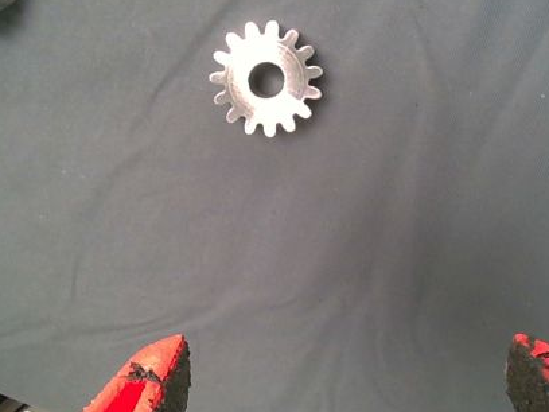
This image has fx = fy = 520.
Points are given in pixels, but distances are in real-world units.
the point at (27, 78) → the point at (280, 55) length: 13 centimeters.
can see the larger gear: Yes.
